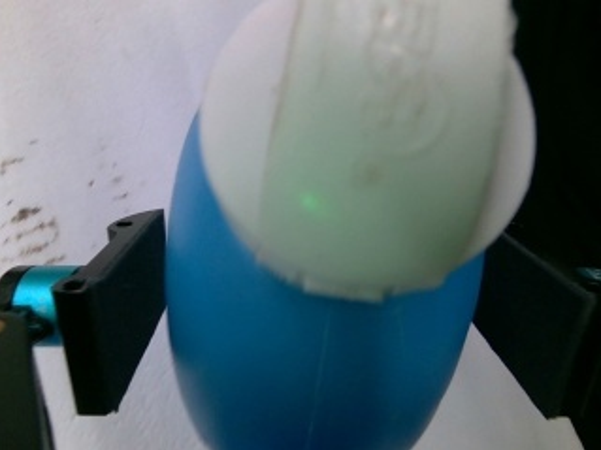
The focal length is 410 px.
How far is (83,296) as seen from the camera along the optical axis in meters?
0.072

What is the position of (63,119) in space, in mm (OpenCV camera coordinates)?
(-142, -63, 236)

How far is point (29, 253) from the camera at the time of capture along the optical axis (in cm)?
21.8

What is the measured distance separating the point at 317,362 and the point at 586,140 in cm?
29.5

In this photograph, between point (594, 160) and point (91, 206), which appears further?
point (594, 160)

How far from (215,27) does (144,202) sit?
12.1 cm

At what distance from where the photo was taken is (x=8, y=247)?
218 mm

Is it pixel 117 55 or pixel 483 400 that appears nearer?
pixel 483 400

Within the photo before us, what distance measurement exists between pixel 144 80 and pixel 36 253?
0.392 feet

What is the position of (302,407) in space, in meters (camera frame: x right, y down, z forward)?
(0.000, 0.035, 0.077)

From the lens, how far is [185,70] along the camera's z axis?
24.8 cm

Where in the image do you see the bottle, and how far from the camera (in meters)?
[321,358], 0.075 meters

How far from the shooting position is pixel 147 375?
208mm

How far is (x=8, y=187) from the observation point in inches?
8.88

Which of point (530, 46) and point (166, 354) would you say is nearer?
point (166, 354)

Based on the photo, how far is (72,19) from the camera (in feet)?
0.825

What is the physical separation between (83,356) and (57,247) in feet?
0.571

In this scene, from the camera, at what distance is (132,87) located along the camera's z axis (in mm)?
243
